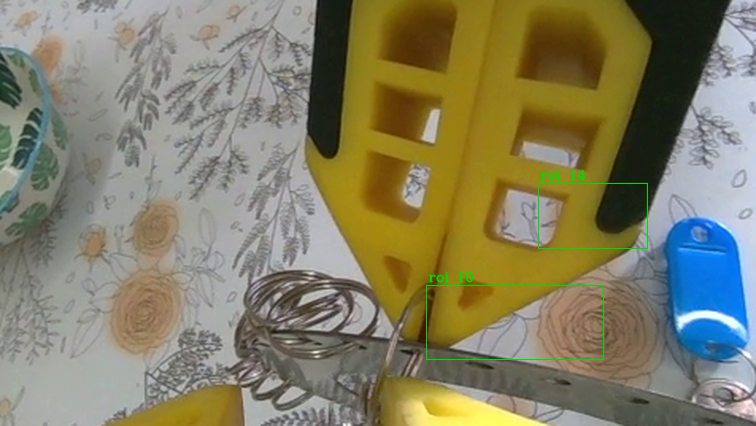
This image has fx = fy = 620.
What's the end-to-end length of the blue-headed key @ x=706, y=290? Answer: Along its longest axis, the blue-headed key @ x=706, y=290 measures 4.8 cm.
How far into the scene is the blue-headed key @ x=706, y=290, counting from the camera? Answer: Relative to the camera, the blue-headed key @ x=706, y=290 sits at a depth of 20.1 cm.
